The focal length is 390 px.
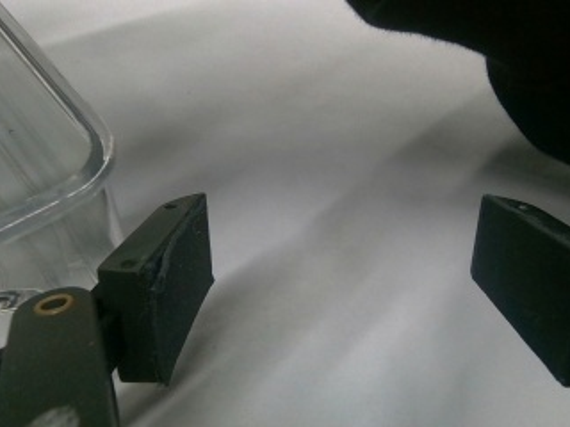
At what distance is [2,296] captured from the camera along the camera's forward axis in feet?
0.378

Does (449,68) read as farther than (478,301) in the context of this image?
Yes

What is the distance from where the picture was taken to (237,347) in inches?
4.88

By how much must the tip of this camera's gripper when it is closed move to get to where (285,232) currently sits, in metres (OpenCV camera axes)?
(-0.015, 0.005, 0.037)

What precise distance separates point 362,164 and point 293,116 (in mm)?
39

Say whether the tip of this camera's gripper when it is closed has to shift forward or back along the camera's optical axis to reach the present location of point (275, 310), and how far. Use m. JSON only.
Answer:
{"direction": "forward", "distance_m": 0.021}

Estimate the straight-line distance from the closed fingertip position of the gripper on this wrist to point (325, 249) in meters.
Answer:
0.038

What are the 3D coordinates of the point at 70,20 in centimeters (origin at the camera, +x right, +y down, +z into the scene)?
(-9.7, -8.8, 17.9)

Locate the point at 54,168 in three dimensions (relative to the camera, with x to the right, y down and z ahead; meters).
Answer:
(-0.082, -0.016, 0.140)

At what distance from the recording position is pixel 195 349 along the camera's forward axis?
12.1 centimetres

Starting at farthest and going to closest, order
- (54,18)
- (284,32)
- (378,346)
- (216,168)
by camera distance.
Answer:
(284,32) > (54,18) > (216,168) > (378,346)

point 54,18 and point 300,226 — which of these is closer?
point 300,226

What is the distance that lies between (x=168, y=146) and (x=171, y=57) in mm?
51

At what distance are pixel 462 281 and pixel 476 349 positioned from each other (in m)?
0.026

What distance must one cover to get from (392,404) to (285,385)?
3.6 cm

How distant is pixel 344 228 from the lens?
0.153m

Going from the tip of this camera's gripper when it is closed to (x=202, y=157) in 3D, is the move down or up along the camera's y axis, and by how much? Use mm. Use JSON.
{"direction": "up", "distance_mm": 24}

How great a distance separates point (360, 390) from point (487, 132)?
0.150m

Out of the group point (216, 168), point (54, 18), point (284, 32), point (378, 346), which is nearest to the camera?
point (378, 346)

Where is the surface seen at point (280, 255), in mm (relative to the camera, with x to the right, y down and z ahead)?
(-1, 15, 142)

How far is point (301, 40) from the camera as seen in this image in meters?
0.205

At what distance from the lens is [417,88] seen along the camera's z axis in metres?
0.205

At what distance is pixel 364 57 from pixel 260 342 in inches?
6.28

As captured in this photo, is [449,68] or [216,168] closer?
[216,168]

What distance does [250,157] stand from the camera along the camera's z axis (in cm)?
16.1

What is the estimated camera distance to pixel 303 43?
204mm

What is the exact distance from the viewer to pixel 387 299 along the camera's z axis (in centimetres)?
14.2
